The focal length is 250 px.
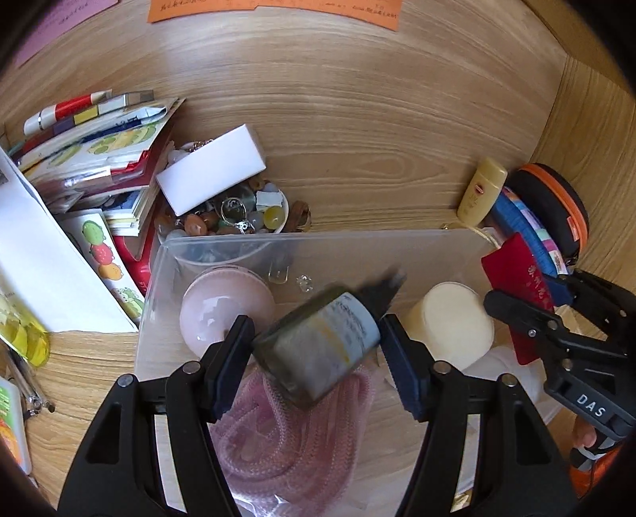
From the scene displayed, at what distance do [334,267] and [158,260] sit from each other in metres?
0.116

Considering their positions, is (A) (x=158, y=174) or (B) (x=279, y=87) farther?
(B) (x=279, y=87)

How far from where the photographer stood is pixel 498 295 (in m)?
0.112

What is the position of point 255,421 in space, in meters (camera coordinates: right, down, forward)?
(-0.034, 0.088, 0.106)

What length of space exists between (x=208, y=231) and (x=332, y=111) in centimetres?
15.1

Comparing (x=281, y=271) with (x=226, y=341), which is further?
(x=281, y=271)

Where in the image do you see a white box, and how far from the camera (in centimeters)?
(215,170), 14.0 centimeters

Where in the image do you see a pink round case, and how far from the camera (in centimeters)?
[223, 302], 11.9 centimeters

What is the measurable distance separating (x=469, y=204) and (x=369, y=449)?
0.316m

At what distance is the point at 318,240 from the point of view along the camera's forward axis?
14.7 centimetres

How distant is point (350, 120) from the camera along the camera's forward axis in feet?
0.676

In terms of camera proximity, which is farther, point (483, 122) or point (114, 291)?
point (483, 122)

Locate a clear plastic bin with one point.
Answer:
(358, 242)

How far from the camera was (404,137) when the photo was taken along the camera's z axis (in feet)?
0.756

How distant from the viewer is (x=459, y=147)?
9.91 inches

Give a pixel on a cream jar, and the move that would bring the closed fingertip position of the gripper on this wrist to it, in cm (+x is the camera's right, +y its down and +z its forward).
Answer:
(457, 322), offset (8.0, 0.3, -1.1)

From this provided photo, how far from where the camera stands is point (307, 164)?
232 mm

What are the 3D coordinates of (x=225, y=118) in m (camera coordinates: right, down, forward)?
(-0.080, -0.120, 0.176)

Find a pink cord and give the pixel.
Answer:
(294, 434)

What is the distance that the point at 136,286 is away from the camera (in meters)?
0.138

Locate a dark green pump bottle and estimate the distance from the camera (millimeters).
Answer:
[322, 342], 92 millimeters

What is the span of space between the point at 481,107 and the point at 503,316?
25.7cm

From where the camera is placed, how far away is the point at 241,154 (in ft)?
0.455
